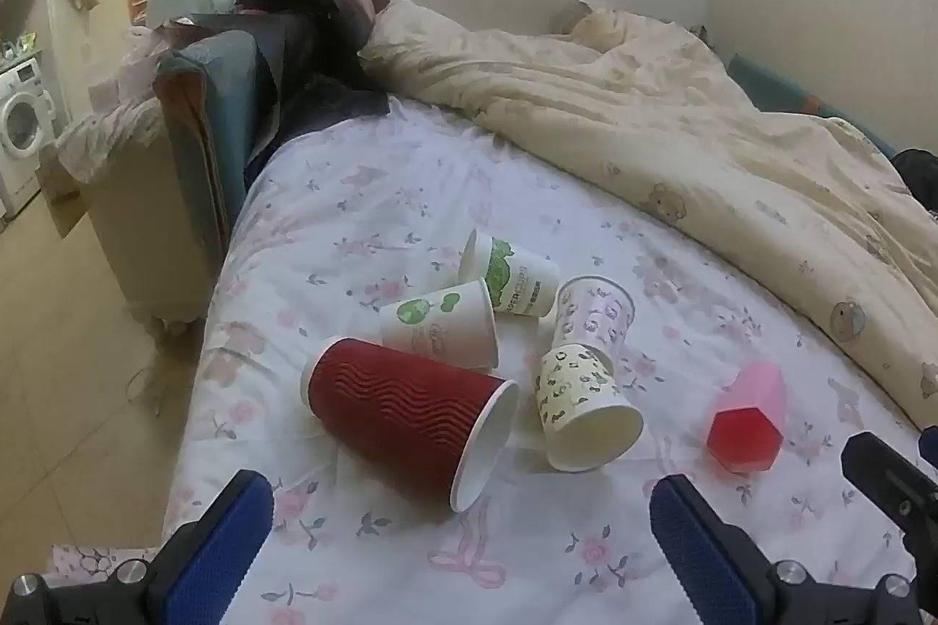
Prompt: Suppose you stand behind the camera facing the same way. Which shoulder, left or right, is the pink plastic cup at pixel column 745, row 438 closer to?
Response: right

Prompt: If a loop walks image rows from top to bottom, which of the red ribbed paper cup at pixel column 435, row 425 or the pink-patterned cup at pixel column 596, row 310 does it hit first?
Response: the pink-patterned cup

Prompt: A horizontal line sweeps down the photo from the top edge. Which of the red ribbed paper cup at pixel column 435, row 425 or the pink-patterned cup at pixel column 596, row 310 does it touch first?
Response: the pink-patterned cup

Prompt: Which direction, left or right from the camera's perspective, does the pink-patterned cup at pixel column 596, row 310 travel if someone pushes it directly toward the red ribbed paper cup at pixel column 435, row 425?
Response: left

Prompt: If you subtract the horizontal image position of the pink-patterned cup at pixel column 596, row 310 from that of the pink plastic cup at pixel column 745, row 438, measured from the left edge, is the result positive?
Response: yes

